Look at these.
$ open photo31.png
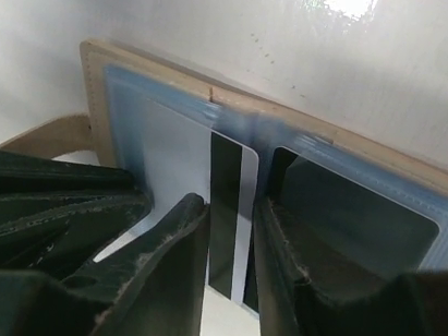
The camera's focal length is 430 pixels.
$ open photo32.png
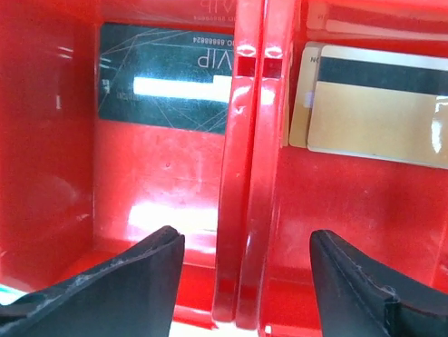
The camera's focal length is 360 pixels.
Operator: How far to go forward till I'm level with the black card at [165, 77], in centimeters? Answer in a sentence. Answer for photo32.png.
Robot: For the fingertips to be even with the black card at [165, 77], the arm must advance 10.1 centimetres.
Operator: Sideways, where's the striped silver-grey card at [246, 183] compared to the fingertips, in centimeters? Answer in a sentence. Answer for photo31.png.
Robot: The horizontal offset in the image from the tool tip to the striped silver-grey card at [246, 183] is 0.6 centimetres right.
